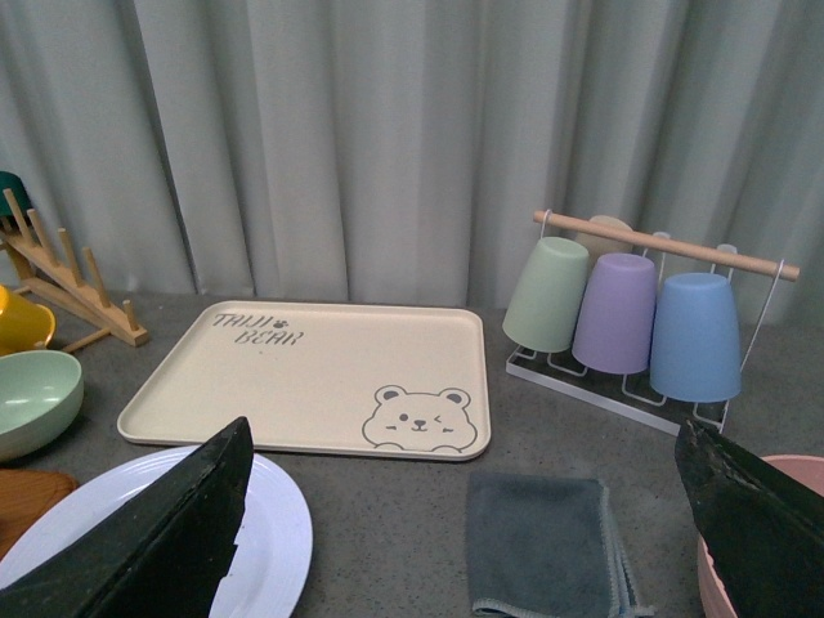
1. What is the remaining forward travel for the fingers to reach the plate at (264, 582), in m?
0.140 m.
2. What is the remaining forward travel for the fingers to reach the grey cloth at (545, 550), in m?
0.176 m.
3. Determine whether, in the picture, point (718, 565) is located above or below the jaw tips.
Point (718, 565) appears below the jaw tips in the picture.
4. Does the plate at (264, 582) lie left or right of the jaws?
My answer: left.
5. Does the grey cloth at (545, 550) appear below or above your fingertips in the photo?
The grey cloth at (545, 550) appears below the fingertips in the photo.
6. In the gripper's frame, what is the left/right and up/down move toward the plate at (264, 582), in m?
The in-plane displacement from the gripper axis to the plate at (264, 582) amounts to 0.113 m left and 0.272 m down.
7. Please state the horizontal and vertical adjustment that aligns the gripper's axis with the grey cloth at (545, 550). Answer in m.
The in-plane displacement from the gripper axis to the grey cloth at (545, 550) amounts to 0.094 m right and 0.286 m down.
